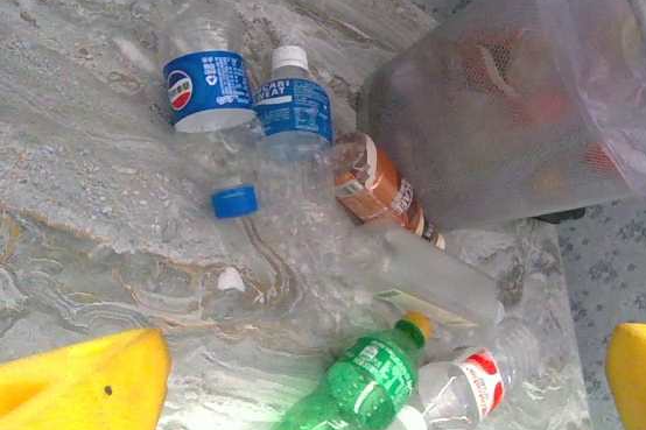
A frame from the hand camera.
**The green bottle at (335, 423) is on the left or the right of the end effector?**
left

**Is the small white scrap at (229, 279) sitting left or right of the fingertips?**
left

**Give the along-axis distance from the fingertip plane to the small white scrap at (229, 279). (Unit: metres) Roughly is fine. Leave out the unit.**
0.20

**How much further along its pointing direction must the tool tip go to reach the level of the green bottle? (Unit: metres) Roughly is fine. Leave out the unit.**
0.14

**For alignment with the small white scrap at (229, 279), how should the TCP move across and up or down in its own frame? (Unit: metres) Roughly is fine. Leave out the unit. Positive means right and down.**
[-0.11, 0.14]

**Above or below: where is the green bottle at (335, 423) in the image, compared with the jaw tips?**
below

